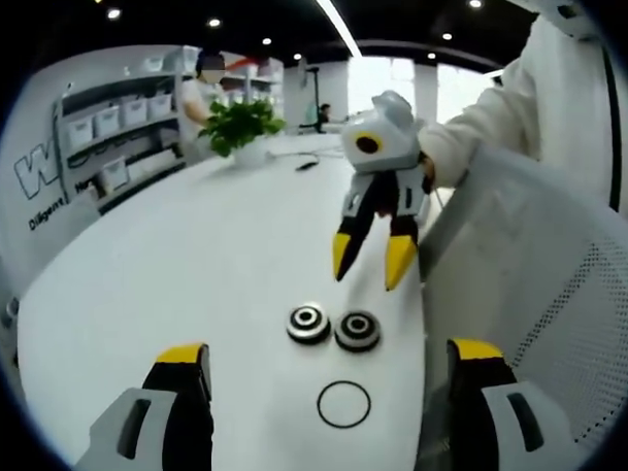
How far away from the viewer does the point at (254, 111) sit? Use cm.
74.0 cm.
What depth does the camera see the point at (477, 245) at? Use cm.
20.2 cm.
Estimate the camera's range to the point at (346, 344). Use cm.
17.7 cm.
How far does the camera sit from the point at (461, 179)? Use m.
0.262 m.
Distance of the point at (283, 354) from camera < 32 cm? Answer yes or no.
Yes.
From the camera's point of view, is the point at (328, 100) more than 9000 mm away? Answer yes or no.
No.
